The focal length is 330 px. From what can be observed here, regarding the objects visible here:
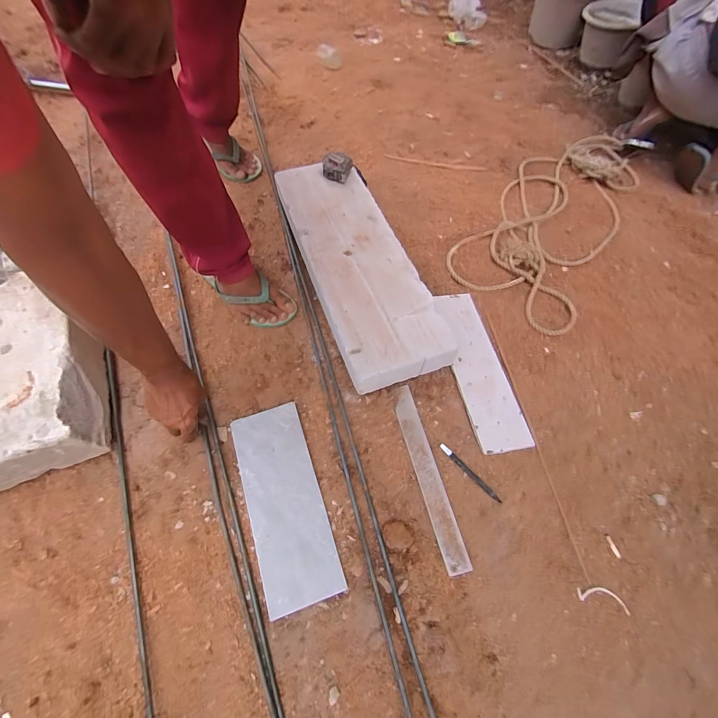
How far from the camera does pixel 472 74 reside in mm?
1331

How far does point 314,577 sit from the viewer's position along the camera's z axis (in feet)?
1.629

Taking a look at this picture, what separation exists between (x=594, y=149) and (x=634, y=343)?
809 millimetres

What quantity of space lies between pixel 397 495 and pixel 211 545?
0.995 feet

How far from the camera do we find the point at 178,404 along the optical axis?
51.5 centimetres

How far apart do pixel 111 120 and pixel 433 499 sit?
2.164ft

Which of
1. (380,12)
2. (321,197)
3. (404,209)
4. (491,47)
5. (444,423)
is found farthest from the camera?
(380,12)

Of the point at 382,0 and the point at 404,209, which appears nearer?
the point at 404,209

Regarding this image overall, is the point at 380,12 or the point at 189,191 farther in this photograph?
the point at 380,12

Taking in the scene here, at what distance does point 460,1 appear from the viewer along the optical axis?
1.504m

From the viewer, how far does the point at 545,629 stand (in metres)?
0.499

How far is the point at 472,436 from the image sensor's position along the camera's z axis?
0.605m

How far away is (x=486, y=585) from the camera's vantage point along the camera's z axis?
51.1 centimetres

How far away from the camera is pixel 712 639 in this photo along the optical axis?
1.695 ft

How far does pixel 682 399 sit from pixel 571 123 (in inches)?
40.66

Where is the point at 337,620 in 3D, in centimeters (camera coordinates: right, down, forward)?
(-3.2, 38.5, 48.9)

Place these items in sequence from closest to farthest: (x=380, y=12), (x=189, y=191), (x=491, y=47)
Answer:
1. (x=189, y=191)
2. (x=491, y=47)
3. (x=380, y=12)

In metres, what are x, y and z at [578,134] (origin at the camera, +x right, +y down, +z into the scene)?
(0.769, -0.787, 1.164)

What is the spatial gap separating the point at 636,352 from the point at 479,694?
2.337 feet

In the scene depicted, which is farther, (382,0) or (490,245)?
(382,0)

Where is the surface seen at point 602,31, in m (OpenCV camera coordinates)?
(0.898, -1.208, 1.227)

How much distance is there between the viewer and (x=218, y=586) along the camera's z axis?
496 mm

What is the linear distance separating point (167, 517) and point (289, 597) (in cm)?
22.9
